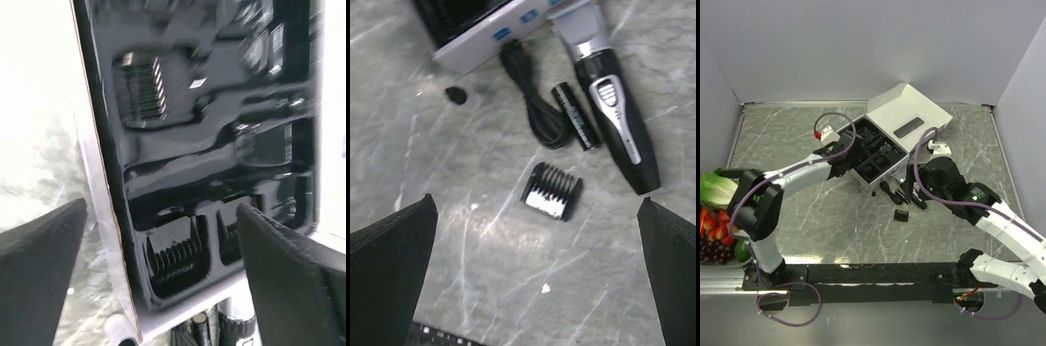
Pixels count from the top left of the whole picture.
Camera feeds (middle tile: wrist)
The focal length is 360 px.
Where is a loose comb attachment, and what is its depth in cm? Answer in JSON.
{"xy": [552, 191], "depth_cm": 33.6}
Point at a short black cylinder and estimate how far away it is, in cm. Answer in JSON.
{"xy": [577, 116], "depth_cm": 32.3}
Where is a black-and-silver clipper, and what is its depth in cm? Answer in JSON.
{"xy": [611, 116], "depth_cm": 29.4}
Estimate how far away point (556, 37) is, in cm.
34.5
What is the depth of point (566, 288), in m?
0.34
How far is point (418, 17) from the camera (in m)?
0.32
